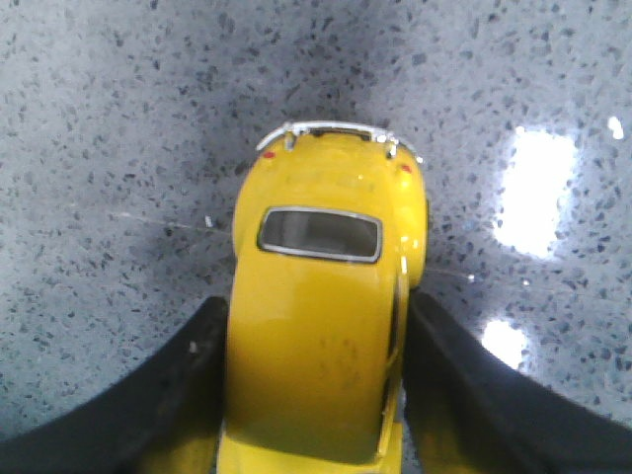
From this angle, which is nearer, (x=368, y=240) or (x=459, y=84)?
(x=368, y=240)

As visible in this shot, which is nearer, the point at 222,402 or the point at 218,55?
the point at 222,402

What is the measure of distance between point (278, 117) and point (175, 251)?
5.0 cm

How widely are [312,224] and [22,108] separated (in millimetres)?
104

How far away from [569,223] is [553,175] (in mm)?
13

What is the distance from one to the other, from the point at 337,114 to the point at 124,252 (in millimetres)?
76

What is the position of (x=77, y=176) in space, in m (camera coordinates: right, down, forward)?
(-0.071, -0.012, 0.146)

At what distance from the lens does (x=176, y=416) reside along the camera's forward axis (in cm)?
7.2

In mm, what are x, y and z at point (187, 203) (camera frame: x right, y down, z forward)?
(-37, -4, 140)

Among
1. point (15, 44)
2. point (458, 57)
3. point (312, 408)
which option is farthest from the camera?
point (15, 44)

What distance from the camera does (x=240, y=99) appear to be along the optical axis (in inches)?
5.21

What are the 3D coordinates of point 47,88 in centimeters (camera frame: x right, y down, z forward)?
(-7.8, -3.8, 14.3)

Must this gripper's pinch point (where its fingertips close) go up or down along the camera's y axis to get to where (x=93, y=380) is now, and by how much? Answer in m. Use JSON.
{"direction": "down", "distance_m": 0.019}

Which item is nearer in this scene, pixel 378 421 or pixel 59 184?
pixel 378 421

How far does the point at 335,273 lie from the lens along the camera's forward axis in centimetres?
9.7

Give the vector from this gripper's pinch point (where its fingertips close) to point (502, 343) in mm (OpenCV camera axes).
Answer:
(49, 0, 12)

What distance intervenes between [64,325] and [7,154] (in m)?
0.055

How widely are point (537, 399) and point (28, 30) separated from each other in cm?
15.7

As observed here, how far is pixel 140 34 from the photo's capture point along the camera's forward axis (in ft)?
0.443

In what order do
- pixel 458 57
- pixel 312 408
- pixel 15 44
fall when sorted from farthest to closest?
pixel 15 44 > pixel 458 57 > pixel 312 408

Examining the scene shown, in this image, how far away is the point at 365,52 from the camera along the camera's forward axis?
0.407ft

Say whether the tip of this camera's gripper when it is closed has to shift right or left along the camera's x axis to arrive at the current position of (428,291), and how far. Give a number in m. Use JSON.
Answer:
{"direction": "right", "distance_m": 0.030}

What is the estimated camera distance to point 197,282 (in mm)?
144

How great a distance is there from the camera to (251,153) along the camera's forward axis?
134 millimetres

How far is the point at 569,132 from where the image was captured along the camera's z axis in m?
0.118

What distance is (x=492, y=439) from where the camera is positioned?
2.76 inches

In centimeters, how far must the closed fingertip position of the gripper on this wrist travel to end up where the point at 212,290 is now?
4.2
